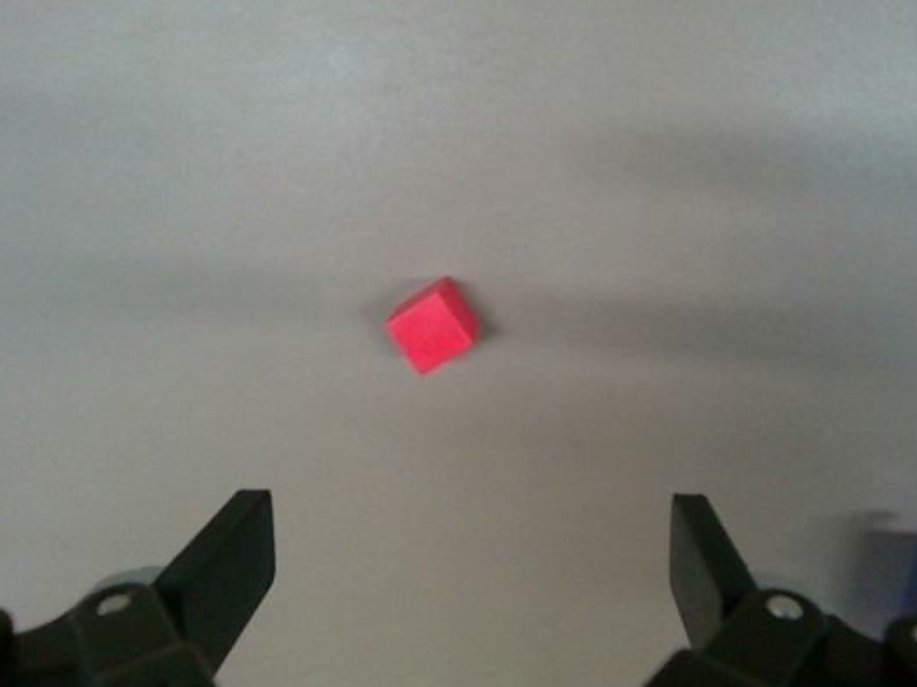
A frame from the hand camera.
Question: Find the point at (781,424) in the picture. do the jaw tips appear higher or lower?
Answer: lower

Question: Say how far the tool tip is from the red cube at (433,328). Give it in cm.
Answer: 19.2

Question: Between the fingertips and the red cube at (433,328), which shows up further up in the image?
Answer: the red cube at (433,328)

